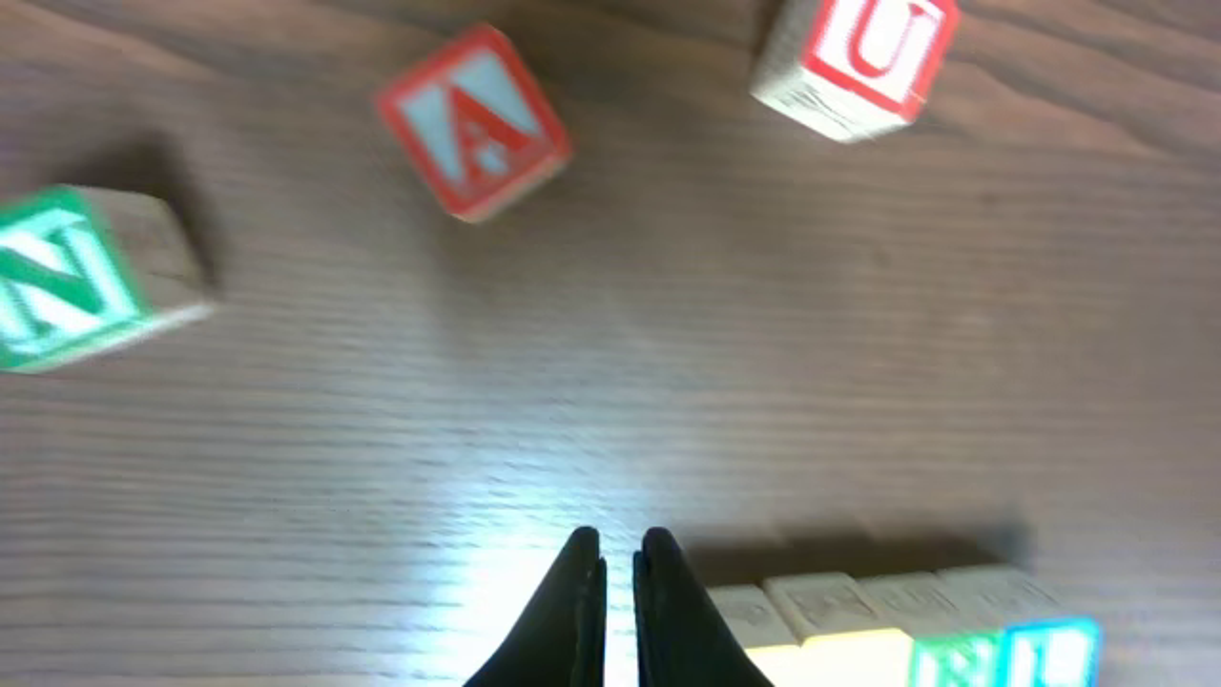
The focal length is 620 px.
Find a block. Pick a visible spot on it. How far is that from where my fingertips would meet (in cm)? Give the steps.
Where the fingertips would meet: at (607, 564), depth ~ 9.5 cm
Block: at (468, 115), depth ~ 12.8 cm
Forward = object depth - fingertip depth = 12.8 - 9.5 = 3.3 cm
Right of the fingertips ~ -2.9 cm
Down from the fingertips ~ -8.1 cm
Straight-line distance = sqrt(forward**2 + right**2 + down**2) = sqrt(3.3**2 + (-2.9)**2 + (-8.1)**2) = 9.2 cm
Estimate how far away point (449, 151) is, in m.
0.129
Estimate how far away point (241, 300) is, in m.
0.155
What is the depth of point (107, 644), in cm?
16.3
